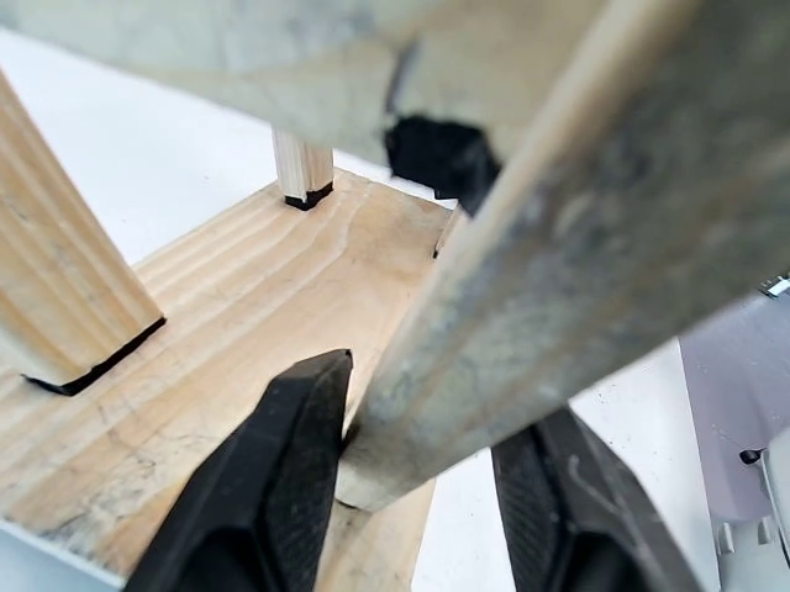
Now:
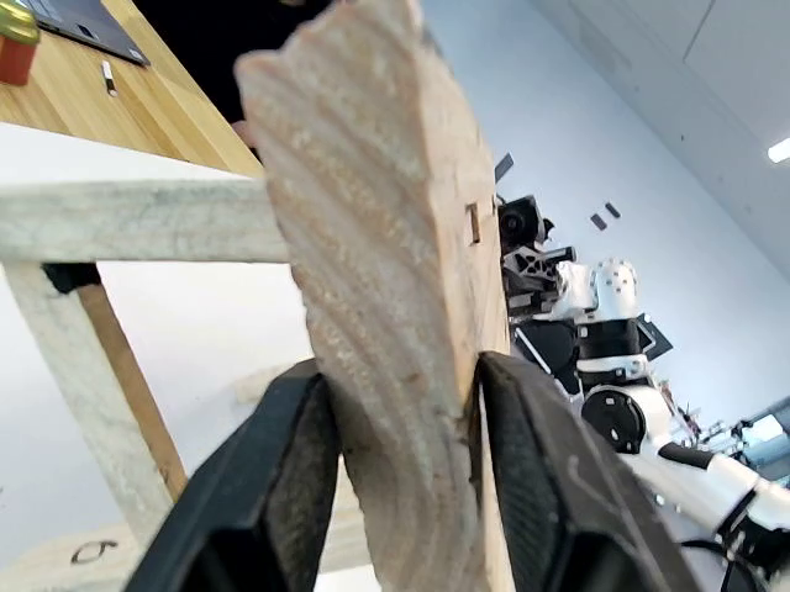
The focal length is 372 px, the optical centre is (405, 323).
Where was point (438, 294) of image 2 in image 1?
moved
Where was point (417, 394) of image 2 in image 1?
moved
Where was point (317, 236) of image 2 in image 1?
moved
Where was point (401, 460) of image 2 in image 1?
moved
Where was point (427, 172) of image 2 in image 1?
moved
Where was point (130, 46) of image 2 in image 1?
out of view
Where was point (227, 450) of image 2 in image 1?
on the gripper
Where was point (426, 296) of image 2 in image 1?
moved
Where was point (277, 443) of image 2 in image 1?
on the gripper
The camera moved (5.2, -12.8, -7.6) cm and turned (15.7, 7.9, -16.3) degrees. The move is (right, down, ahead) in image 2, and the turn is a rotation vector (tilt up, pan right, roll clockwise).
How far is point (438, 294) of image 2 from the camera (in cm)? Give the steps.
In image 1: it moved, so can't triangulate
Depth ~ 7.0 cm
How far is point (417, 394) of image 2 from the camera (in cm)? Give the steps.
In image 1: it moved, so can't triangulate
Depth ~ 7.5 cm
